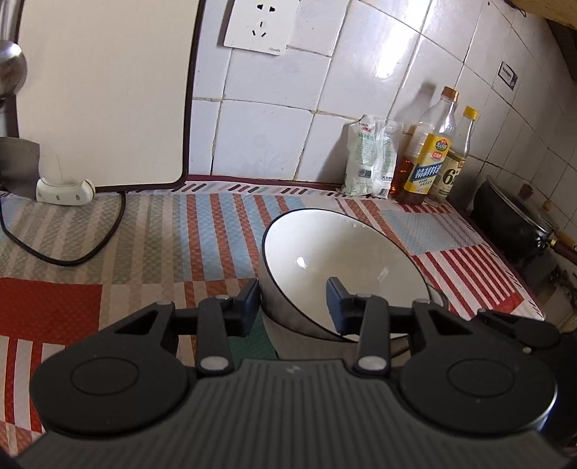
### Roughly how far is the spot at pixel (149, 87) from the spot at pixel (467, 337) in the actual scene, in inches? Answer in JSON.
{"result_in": 14}

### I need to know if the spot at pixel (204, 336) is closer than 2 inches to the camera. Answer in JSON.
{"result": false}

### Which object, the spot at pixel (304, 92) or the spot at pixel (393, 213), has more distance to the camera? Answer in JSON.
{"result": "spot at pixel (393, 213)"}

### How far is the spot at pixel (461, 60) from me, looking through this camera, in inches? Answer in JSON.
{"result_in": 16}

